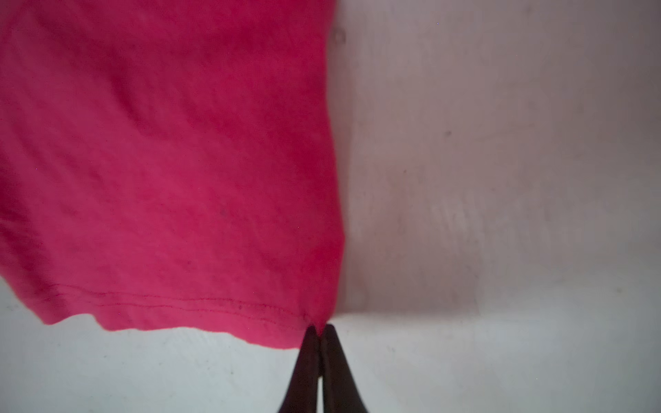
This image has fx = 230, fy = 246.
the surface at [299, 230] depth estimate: 4 in
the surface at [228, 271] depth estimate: 4 in
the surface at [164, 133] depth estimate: 3 in
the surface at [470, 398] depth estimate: 4 in
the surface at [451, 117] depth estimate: 3 in
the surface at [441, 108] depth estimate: 3 in
